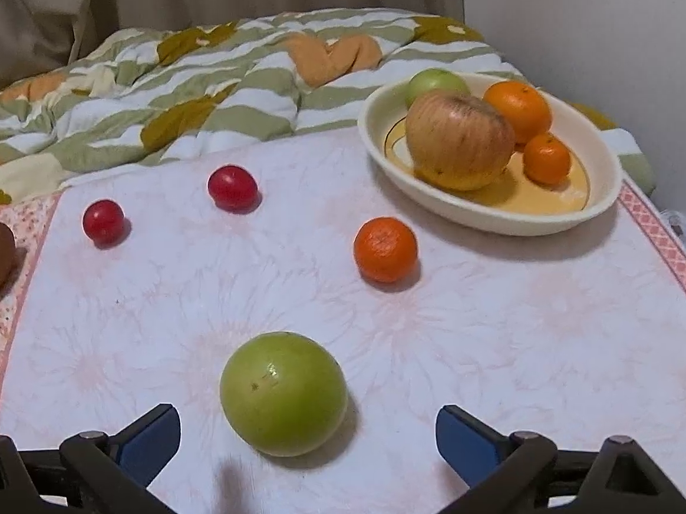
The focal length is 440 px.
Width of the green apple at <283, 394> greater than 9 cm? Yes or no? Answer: no
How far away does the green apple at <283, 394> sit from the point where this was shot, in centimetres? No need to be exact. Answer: 16 cm
